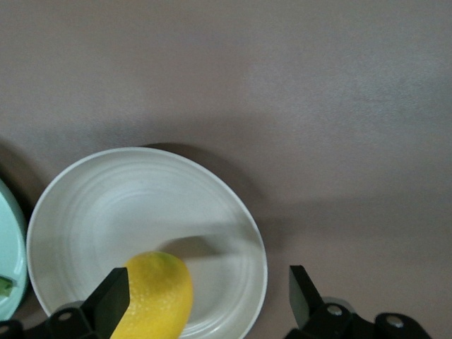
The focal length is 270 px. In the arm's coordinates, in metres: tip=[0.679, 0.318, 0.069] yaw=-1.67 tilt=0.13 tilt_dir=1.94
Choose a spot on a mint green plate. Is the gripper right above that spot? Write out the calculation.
Mint green plate: pixel (13, 258)
Where the gripper would land: (222, 231)
Gap right in the image ≈ -0.188 m
Gap up in the image ≈ -0.030 m
Image right, in the arm's axes = (cos(yaw), sin(yaw)) = (cos(-1.67), sin(-1.67)) = (-0.099, -0.995)
Image up, in the arm's axes = (-sin(yaw), cos(yaw)) = (0.995, -0.099)
Move = gap right × image right + gap up × image up = -0.188 × (-0.099, -0.995) + (-0.030) × (0.995, -0.099) = (-0.011, 0.190) m
New position = tip + move = (0.679, 0.318) + (-0.011, 0.190) = (0.668, 0.508) m
Distance to move = √((-0.011)² + 0.190²) = 0.190 m
Lined up (within 0.02 m)? 0.190 ≥ 0.02, so no
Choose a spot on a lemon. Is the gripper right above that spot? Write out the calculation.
Lemon: pixel (160, 287)
Where the gripper would land: (222, 231)
Gap right in the image ≈ -0.037 m
Gap up in the image ≈ -0.023 m
Image right, in the arm's axes = (cos(yaw), sin(yaw)) = (cos(-1.67), sin(-1.67)) = (-0.099, -0.995)
Image up, in the arm's axes = (-sin(yaw), cos(yaw)) = (0.995, -0.099)
Move = gap right × image right + gap up × image up = -0.037 × (-0.099, -0.995) + (-0.023) × (0.995, -0.099) = (-0.019, 0.039) m
New position = tip + move = (0.679, 0.318) + (-0.019, 0.039) = (0.660, 0.357) m
Distance to move = √((-0.019)² + 0.039²) = 0.043 m
Lined up (within 0.02 m)? 0.043 ≥ 0.02, so no
